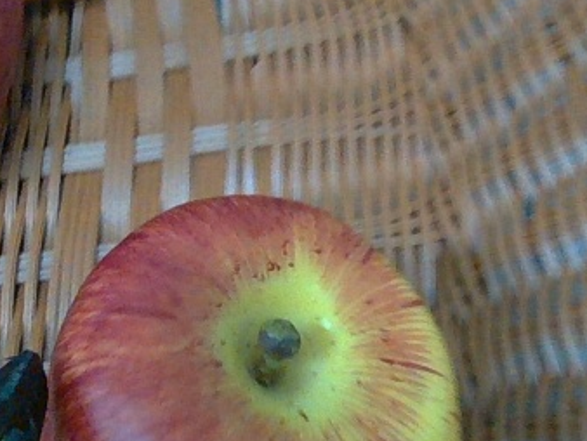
Aiming the tool tip at the apple basket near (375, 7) without moving forward requires 26 mm to the right and 17 mm up.
Counting only the direction the gripper points, the apple basket is ahead of the jaw tips by 144 mm.
